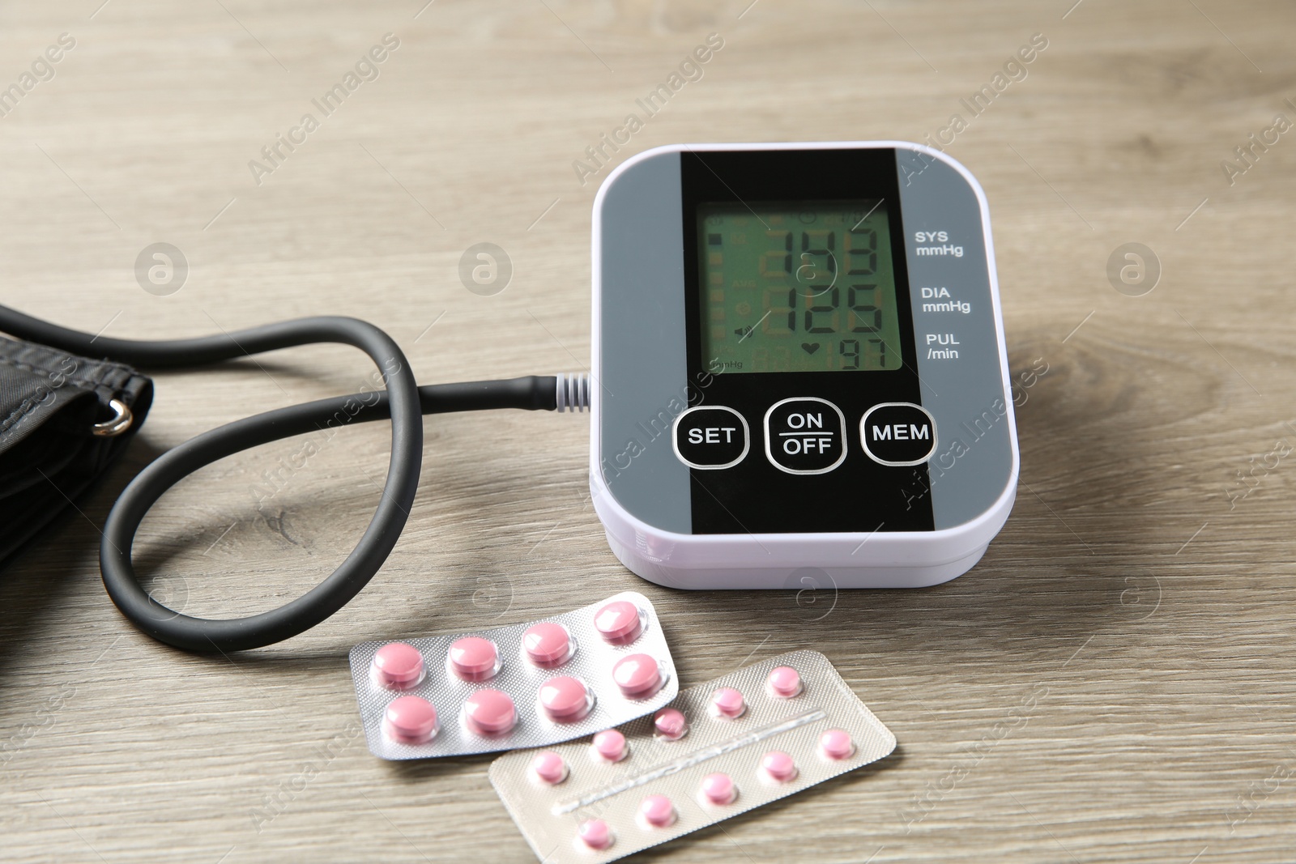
Query: what depth is the white plastic casing at
A: 20.4 in
B: 14.1 in
Result: B
Query: Quick check: how far is the blood pressure monitor @ (796, 367) from the on/off button @ (805, 436)?
Result: 0.8 in
Query: depth from camera for the blister pack of pills @ (515, 682)
A: 13.8 in
B: 23.2 in
Result: A
Query: Find the depth of the on/off button @ (805, 436).
A: 58.4 in
B: 7.3 in
C: 29.1 in
D: 14.5 in
Result: D
Query: How far is the green lcd screen from me, looking through this camera?
A: 100.5 in
B: 28.5 in
C: 53.6 in
D: 15.2 in
Result: D
Query: From this vantage point, how far off is the blood pressure monitor?
A: 31.9 in
B: 14.9 in
Result: B
Query: For this image, determine the depth of the point at (543, 87).
A: 20.4 in
B: 159.0 in
C: 40.4 in
D: 80.1 in
Result: A
Query: Range to the point at (1241, 674)?
A: 3.0 in
B: 14.1 in
C: 1.4 in
D: 6.5 in
Result: B
